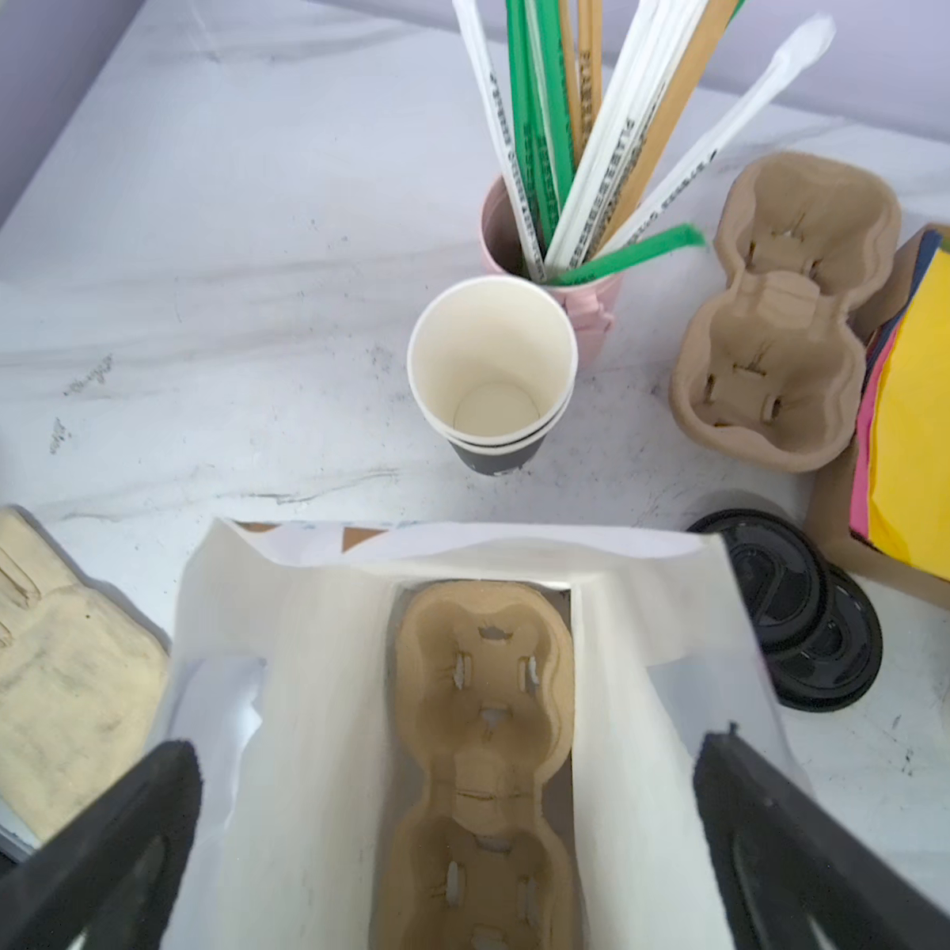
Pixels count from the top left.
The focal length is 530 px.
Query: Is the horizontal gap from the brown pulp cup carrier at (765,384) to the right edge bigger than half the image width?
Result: No
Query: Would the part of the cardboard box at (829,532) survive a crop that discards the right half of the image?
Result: No
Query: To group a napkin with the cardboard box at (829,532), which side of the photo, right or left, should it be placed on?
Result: Right
